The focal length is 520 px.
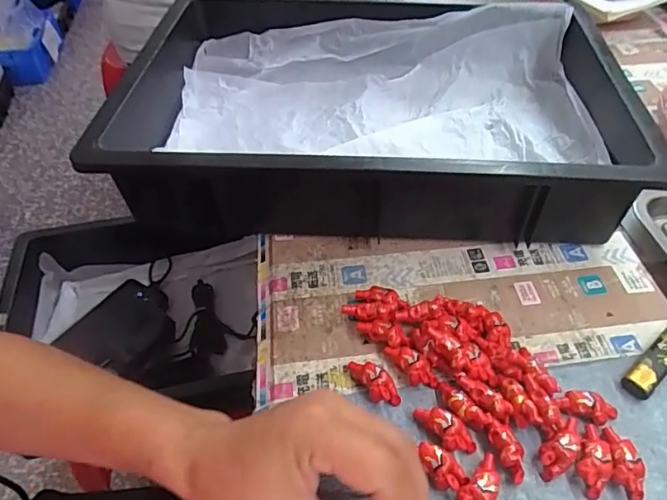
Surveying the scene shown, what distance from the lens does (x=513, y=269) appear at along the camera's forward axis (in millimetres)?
423

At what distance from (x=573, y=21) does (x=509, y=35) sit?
0.066 metres

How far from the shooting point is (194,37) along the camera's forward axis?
60.5 centimetres

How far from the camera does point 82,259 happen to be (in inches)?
29.91

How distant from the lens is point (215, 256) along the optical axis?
30.64 inches

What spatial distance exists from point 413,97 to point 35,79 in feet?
6.806

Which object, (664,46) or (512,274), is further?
(664,46)

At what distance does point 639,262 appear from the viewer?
0.421 meters

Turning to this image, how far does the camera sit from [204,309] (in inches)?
28.08

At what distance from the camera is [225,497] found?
0.834 ft

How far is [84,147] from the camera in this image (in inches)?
15.50

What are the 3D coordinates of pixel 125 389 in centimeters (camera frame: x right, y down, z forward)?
(-13.0, 8.7, 33.1)

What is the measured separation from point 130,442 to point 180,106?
1.240 ft

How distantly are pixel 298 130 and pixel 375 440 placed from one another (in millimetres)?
390

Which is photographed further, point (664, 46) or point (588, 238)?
point (664, 46)

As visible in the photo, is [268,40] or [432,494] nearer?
[432,494]

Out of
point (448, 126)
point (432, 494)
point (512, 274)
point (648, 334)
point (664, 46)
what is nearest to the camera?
point (432, 494)

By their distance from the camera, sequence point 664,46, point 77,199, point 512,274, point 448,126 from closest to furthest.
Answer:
point 512,274, point 448,126, point 664,46, point 77,199

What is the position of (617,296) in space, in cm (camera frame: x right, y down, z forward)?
(22.8, 3.7, 40.0)

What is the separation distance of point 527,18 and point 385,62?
0.163m

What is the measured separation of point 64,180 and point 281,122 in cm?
139.1

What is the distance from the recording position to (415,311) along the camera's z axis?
38.0 centimetres

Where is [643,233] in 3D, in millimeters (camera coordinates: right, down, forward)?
(272, -14, 436)
